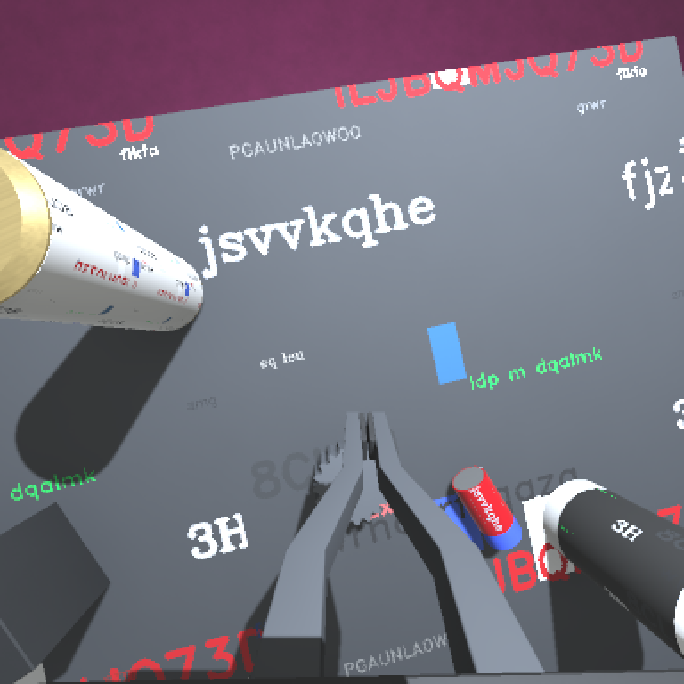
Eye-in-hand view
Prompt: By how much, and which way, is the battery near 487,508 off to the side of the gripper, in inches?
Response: 3.5 to the right

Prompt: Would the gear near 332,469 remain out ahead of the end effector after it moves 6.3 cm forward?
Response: no

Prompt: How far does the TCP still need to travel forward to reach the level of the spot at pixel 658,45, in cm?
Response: 22.2

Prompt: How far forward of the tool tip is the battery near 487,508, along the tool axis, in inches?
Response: 1.3

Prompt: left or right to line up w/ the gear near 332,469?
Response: left

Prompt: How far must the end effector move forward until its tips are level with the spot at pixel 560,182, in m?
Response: 0.166

